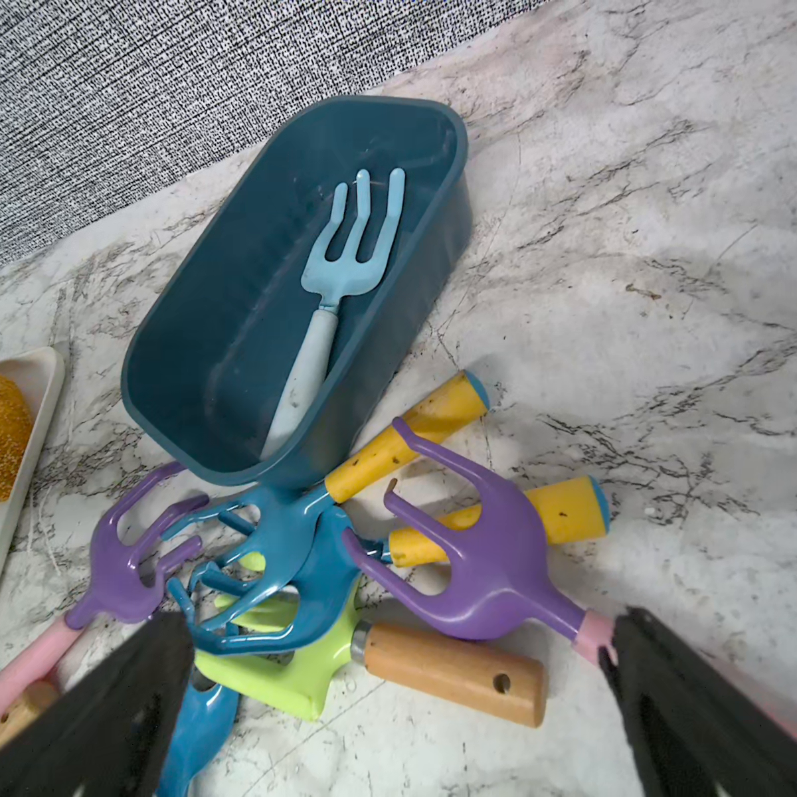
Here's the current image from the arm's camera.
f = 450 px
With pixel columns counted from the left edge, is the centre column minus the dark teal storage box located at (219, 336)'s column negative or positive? Positive
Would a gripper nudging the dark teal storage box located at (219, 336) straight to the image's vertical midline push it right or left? Right
